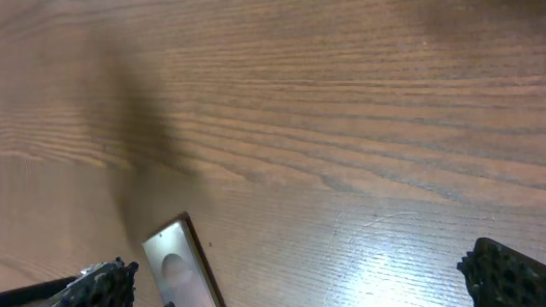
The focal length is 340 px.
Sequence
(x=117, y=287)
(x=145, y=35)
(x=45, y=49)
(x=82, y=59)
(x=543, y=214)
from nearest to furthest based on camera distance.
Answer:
(x=117, y=287) → (x=543, y=214) → (x=145, y=35) → (x=82, y=59) → (x=45, y=49)

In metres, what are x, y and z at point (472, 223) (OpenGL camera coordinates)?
(0.143, -0.050, -0.233)

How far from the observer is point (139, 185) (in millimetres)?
414

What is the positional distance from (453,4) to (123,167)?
392 millimetres

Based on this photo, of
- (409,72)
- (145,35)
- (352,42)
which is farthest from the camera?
(145,35)

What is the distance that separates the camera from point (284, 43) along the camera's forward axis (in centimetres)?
30.8

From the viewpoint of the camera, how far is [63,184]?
0.50 metres

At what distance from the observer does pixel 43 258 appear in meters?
0.53

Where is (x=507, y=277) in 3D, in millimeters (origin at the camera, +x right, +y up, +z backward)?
(56, -29, -76)

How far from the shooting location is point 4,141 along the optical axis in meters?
0.59

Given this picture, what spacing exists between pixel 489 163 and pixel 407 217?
69mm

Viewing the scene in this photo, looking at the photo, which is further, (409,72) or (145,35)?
(145,35)

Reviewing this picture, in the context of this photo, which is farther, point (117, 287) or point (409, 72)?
point (409, 72)

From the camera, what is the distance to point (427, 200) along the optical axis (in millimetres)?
248

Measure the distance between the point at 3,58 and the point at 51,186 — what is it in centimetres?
25.2

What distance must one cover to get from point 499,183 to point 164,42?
35.5 cm

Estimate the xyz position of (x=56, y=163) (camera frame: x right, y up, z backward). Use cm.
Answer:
(-31.9, -1.5, -50.8)

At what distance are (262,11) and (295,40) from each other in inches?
1.90

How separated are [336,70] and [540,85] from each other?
14.3 centimetres

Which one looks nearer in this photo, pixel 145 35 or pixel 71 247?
pixel 145 35

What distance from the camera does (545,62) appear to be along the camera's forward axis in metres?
0.21

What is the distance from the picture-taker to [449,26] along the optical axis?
9.39 inches

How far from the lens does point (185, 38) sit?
371 mm
